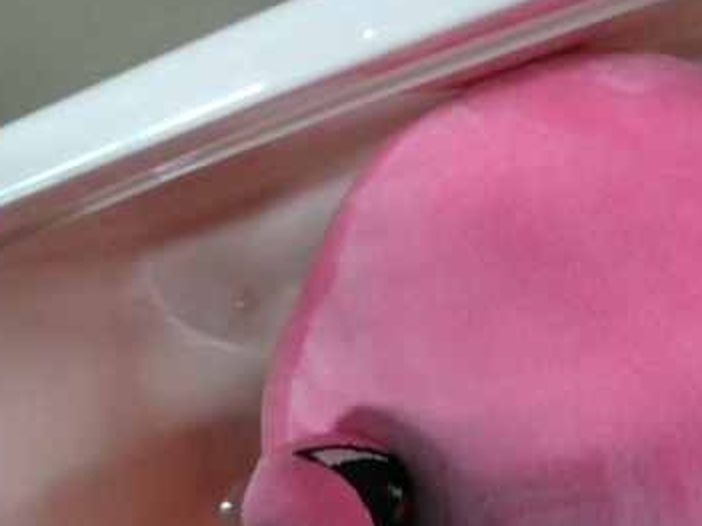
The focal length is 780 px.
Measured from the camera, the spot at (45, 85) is 281 millimeters away.
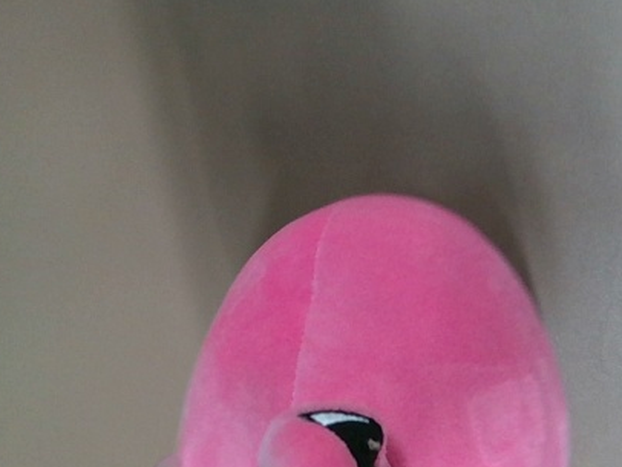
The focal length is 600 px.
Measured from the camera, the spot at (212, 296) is 344 millimeters away.
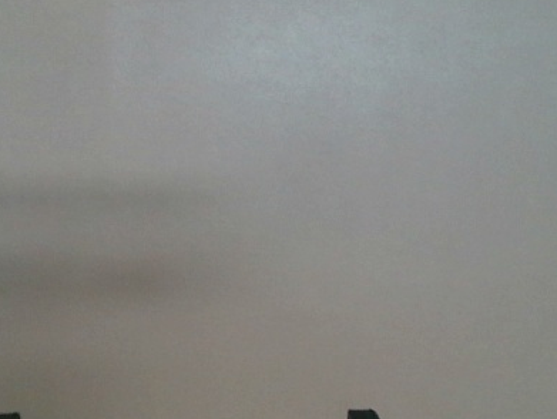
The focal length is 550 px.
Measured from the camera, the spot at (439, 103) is 644 millimeters away.
